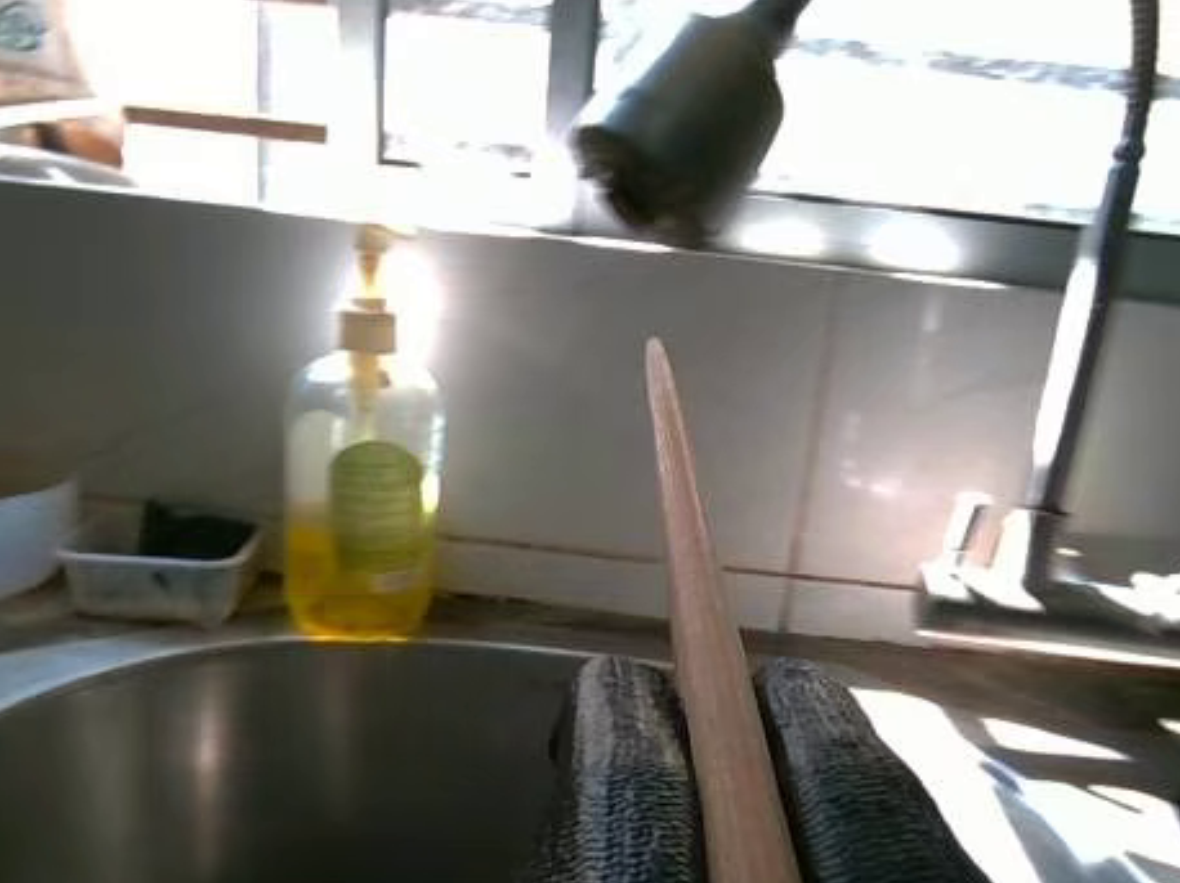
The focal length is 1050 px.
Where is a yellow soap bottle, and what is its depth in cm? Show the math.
Location: (364, 408)
Edge pixels: (362, 639), (369, 227)
Apparent span = √((369 − 362)² + (639 − 227)²) = 412 px
Real span ≈ 18.7 cm
Distance from the camera = focal length × real span ÷ apparent span = 1050 × 18.7 ÷ 412 = 47.7 cm
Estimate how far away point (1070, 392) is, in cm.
40.5
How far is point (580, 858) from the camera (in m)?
0.065
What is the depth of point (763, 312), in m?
0.507
